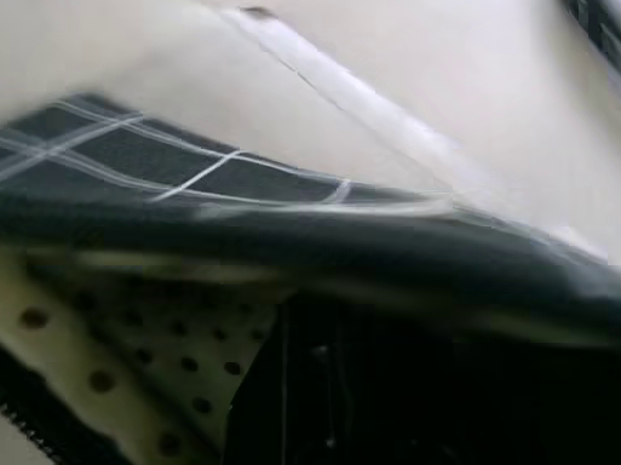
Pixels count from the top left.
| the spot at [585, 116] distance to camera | 20 cm |
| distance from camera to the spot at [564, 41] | 22 cm |
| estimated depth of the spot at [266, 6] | 21 cm |
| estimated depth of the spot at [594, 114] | 20 cm |
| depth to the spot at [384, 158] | 18 cm |
